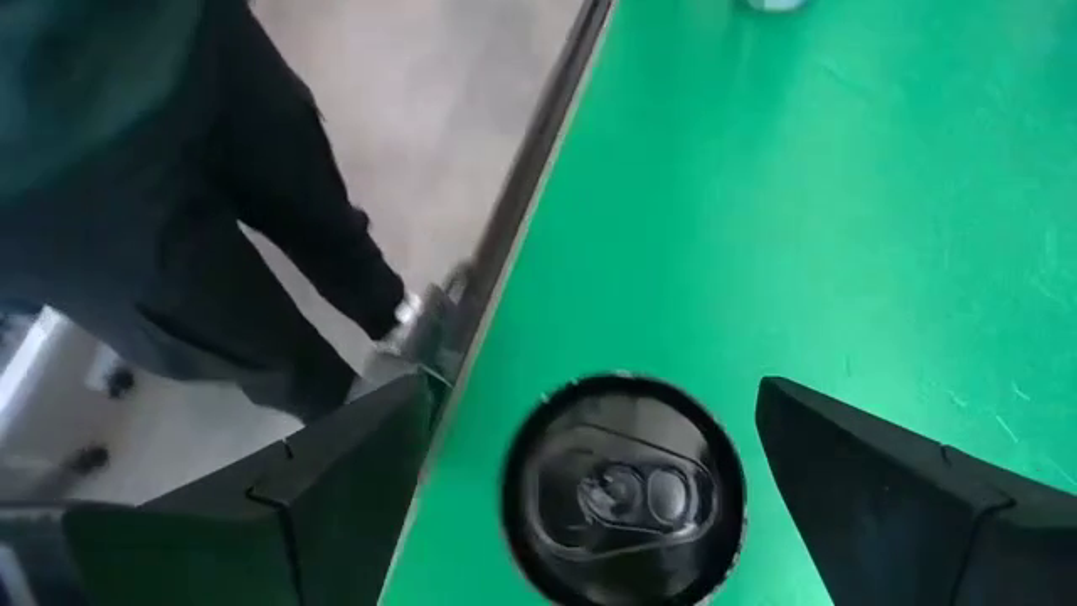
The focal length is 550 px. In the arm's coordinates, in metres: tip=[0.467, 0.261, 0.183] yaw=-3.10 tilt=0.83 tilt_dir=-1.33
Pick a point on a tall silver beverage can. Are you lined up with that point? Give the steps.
Tall silver beverage can: at (626, 490)
Spot straight below the gripper: (607, 417)
Gap right in the image ≈ 0.004 m
Gap up in the image ≈ -0.016 m
Image right, in the arm's axes = (cos(yaw), sin(yaw)) = (cos(-3.10), sin(-3.10)) = (-0.999, -0.042)
Image up, in the arm's axes = (-sin(yaw), cos(yaw)) = (0.042, -0.999)
Move = gap right × image right + gap up × image up = 0.004 × (-0.999, -0.042) + (-0.016) × (0.042, -0.999) = (-0.005, 0.016) m
New position = tip + move = (0.467, 0.261) + (-0.005, 0.016) = (0.462, 0.277) m
Distance to move = √((-0.005)² + 0.016²) = 0.017 m
Lined up (within 0.02 m)? 0.017 < 0.02, so yes
